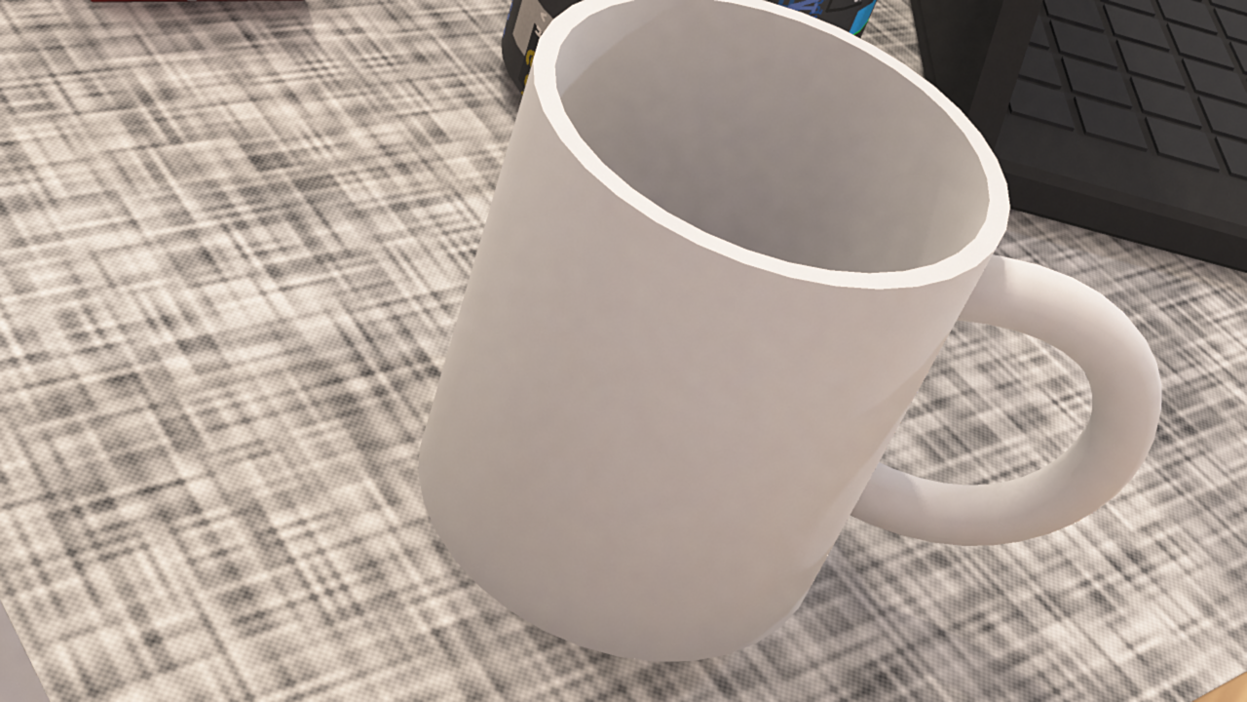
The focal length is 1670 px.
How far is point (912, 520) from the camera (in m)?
0.26
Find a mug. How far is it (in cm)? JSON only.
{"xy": [718, 374], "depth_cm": 21.5}
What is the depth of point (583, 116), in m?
0.26
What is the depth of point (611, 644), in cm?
25.0
